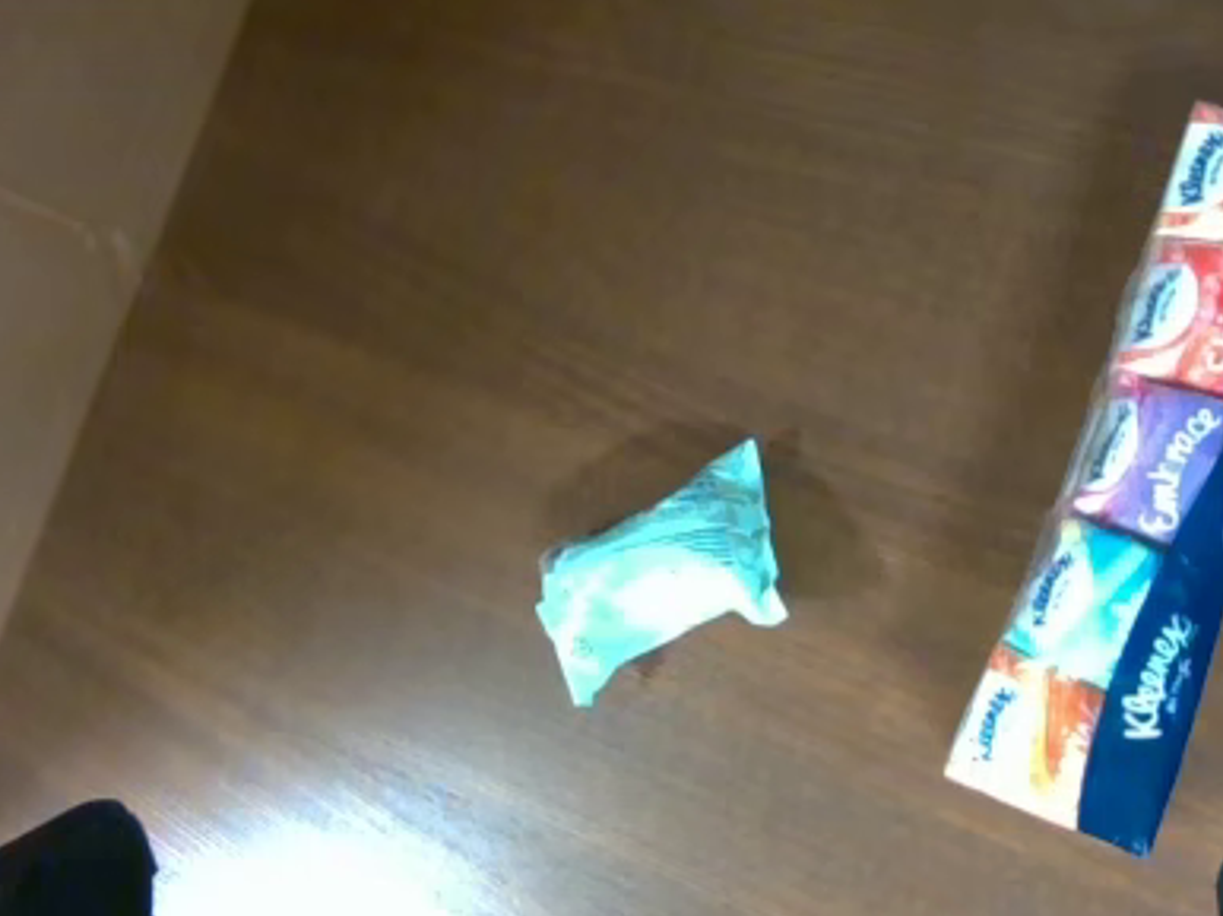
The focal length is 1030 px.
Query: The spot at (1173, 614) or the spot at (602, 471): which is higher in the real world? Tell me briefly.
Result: It's the spot at (1173, 614).
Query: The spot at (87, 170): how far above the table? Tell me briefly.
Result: Its height is 2.1 in.
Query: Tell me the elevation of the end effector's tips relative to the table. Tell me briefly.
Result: The drop is 13.7 in.
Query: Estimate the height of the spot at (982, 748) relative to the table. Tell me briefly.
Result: Its height is 2.2 in.
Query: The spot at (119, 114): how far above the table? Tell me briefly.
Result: Its height is 2.0 in.
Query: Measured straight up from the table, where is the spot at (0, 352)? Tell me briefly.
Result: It's 2.3 in up.
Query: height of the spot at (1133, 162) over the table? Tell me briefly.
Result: It's 0.0 in up.
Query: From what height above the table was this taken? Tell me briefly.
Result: The camera is at 17.4 in.
